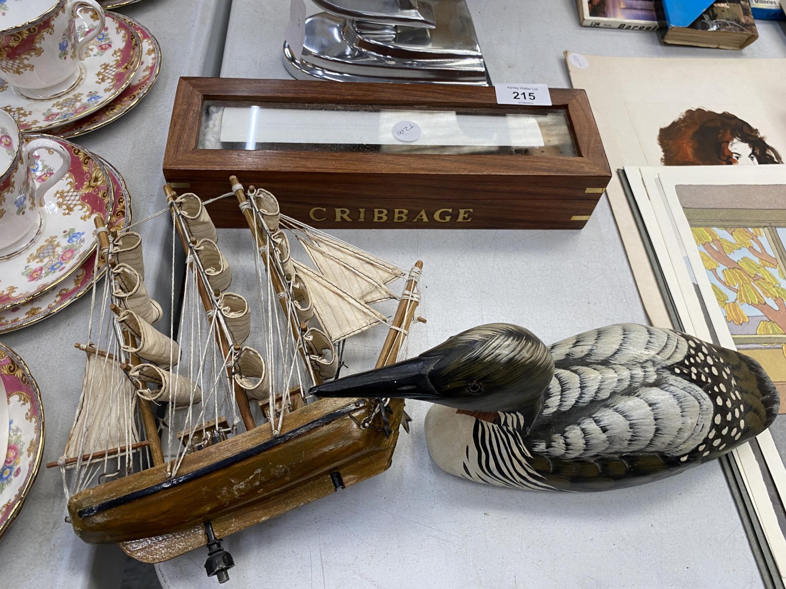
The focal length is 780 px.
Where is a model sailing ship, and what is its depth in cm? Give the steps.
Pixel: (226, 387)
Endpoints: (91, 541), (349, 246)
Size in pixels = √((349 − 91)² + (541 − 246)²) = 392 px
Real size ≈ 28.7 cm
Depth = focal length × real size / size in pixels = 780 × 28.7 / 392 = 57.1 cm
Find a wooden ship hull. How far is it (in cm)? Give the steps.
Pixel: (236, 481)
Endpoints: (80, 536), (401, 418)
Size in pixels = √((401 − 80)² + (536 − 418)²) = 342 px
Real size ≈ 23.0 cm
Depth = focal length × real size / size in pixels = 780 × 23.0 / 342 = 52.5 cm
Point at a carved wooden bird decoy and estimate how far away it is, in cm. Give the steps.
Pixel: (575, 405)
Endpoints: (311, 390), (776, 408)
Size in pixels = √((776 − 311)² + (408 − 390)²) = 465 px
Real size ≈ 33.9 cm
Depth = focal length × real size / size in pixels = 780 × 33.9 / 465 = 56.9 cm
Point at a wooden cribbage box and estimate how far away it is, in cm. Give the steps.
Pixel: (383, 169)
Endpoints: (170, 137), (610, 172)
Size in pixels = √((610 − 170)² + (172 − 137)²) = 441 px
Real size ≈ 40.9 cm
Depth = focal length × real size / size in pixels = 780 × 40.9 / 441 = 72.3 cm
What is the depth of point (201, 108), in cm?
71.0
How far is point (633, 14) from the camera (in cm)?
95.6
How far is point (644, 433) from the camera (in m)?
0.558
